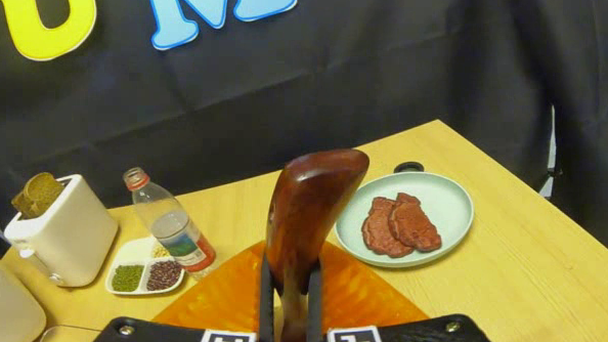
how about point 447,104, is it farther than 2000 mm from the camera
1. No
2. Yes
1.
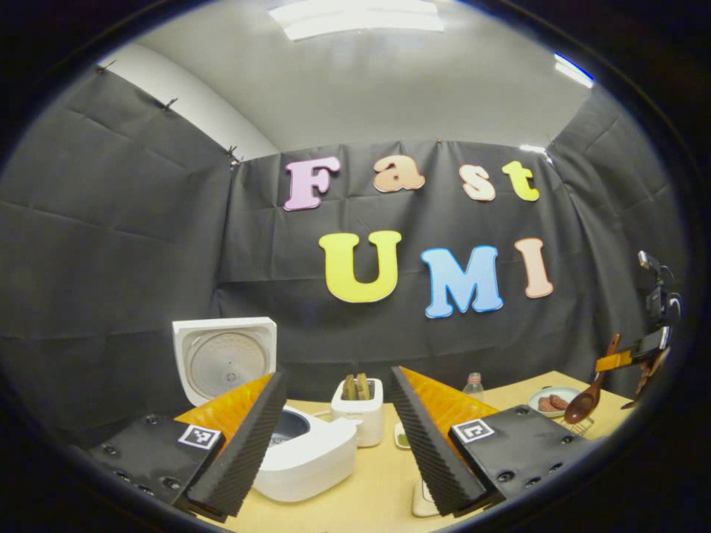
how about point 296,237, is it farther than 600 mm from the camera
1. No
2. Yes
2.
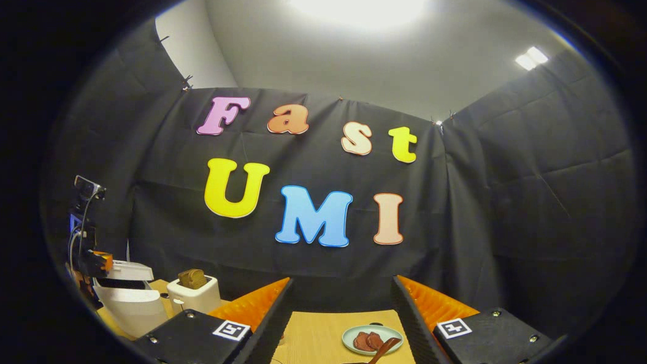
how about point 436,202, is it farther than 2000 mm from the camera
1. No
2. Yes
1.
